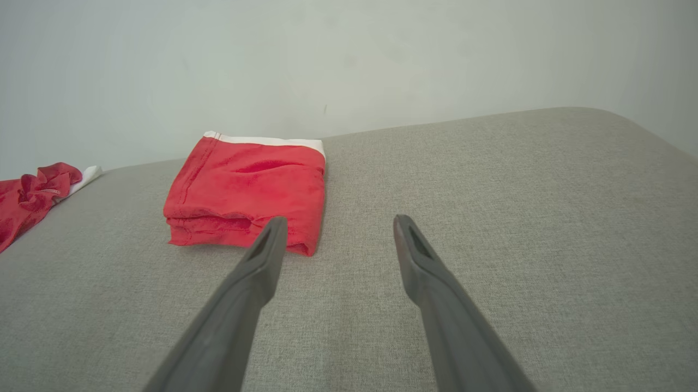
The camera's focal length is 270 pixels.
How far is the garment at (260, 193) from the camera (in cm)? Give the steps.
Actual size ≈ 16.4 cm
Endpoints: (172, 186), (323, 199)
Size in the image = sqrt((323 - 172)^2 + (199 - 186)^2) = 152 px
Depth = focal length * actual size / size in the image = 270 * 16.4 / 152 = 29.1 cm
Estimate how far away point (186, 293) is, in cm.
23.8
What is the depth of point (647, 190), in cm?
23.4
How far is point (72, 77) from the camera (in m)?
0.580
